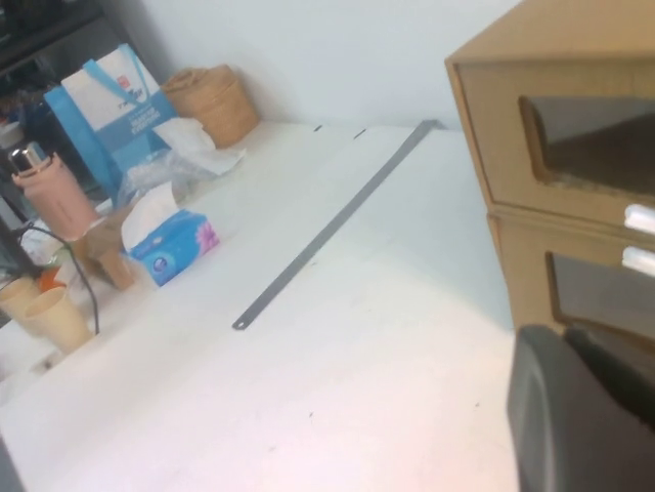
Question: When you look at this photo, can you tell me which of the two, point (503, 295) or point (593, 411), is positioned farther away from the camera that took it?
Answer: point (503, 295)

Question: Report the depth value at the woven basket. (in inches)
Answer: 56.5

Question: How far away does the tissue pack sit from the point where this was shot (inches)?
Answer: 39.9

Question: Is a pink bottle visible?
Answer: Yes.

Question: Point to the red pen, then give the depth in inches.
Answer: Not in frame.

